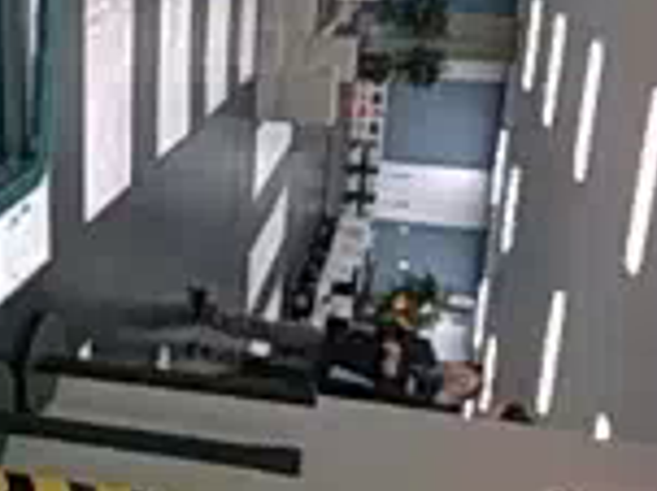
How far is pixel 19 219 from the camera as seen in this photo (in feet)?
8.766

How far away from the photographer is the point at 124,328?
3.901 metres

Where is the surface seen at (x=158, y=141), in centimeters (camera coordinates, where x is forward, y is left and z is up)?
(413.3, 76.2, 46.7)

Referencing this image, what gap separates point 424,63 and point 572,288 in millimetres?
4981

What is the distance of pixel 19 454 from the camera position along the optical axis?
8.776 feet

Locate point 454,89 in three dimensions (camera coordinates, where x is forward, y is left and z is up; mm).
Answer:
(12452, -1598, 2056)

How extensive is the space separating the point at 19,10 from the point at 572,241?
845.8cm

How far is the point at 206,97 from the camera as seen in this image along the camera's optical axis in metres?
4.982

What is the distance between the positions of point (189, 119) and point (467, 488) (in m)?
2.498

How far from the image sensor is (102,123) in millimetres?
3322

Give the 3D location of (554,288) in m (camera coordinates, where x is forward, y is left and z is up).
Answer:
(9.144, -2.066, -0.388)

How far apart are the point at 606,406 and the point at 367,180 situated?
6.383m

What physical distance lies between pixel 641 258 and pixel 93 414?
437.2cm

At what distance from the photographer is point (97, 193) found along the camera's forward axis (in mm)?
3339

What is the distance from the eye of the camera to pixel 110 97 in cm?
336.3

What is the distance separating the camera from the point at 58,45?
9.238 feet

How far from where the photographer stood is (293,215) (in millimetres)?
9597
